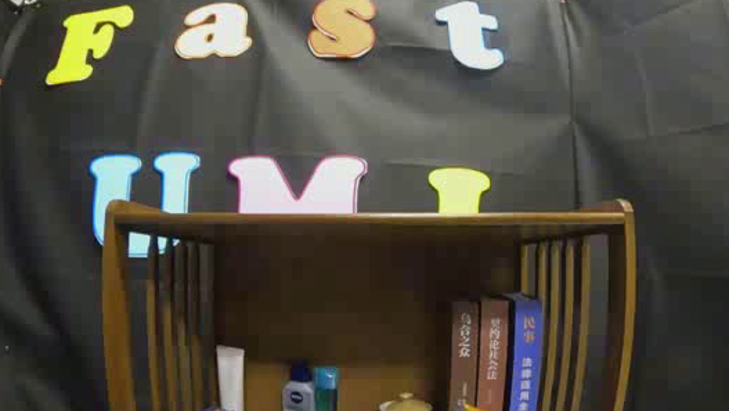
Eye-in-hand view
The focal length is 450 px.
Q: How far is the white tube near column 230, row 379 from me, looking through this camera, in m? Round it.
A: It's roughly 0.65 m from the lens.
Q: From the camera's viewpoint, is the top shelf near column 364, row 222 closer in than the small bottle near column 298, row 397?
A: Yes.
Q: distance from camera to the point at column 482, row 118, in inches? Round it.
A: Around 47 in.
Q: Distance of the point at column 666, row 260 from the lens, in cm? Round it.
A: The depth is 91 cm.
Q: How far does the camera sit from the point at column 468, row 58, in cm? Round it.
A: Its depth is about 124 cm.
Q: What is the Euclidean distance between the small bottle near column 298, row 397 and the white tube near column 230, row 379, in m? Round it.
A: The distance is about 0.12 m.
